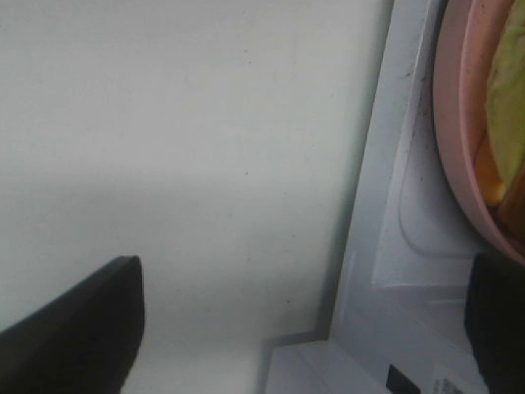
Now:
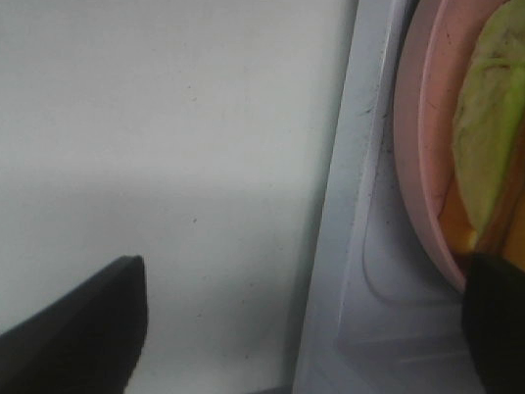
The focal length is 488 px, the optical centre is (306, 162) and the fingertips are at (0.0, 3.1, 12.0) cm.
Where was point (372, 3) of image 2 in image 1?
out of view
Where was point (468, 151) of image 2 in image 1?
[500, 110]
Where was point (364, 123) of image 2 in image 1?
[404, 85]
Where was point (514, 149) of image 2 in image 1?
out of view
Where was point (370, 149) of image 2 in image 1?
[409, 109]
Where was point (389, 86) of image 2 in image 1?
[428, 52]
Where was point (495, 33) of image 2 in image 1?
out of view
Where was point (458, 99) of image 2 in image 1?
[492, 63]
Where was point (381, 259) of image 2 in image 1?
[415, 212]
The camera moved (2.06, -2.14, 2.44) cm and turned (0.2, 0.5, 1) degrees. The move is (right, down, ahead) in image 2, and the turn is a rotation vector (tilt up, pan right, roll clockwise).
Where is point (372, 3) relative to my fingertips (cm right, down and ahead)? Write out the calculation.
Same point in image 1: out of view, so can't triangulate
Depth ≈ 23.3 cm
Right of the camera = (x - centre x) × depth / focal length = (372 - 306) × 23.3 / 488 = 3.2 cm
Down from the camera = (y - centre y) × depth / focal length = (3 - 162) × 23.3 / 488 = -7.6 cm
Offset = (right, down, depth) - fingertips = (3.2, -7.6, 23.3) - (0.0, 3.1, 12.0) = (3.2, -10.7, 11.3) cm
Would closing now pinch that exact spot? no
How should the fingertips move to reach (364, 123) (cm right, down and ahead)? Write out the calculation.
Same point in image 1: (404, 85)
Lens distortion: small
Without the rotation = (404, 85) rotated by (-0.2, -0.5, -1) degrees = (398, 85)
Shift in y = 85 - 123 = -38 px
Pixels from centre = 85 - 162 = -77 px
Depth = (focal length × move down - pixels from centre × move ahead) / shift = (488 × (-2.14) - (-77) × 2.44) / (-38) = (-1044.32 - (-187.88)) / (-38) = -856.44 / (-38) = 22.5 cm
Right of the camera = (x - centre x) × depth / focal length = (364 - 306) × 22.5 / 488 = 2.7 cm
Down from the camera = (y - centre y) × depth / focal length = (123 - 162) × 22.5 / 488 = -1.8 cm
Offset = (right, down, depth) - fingertips = (2.7, -1.8, 22.5) - (0.0, 3.1, 12.0) = (2.7, -4.9, 10.5) cm
Would closing now pinch that exact spot? no
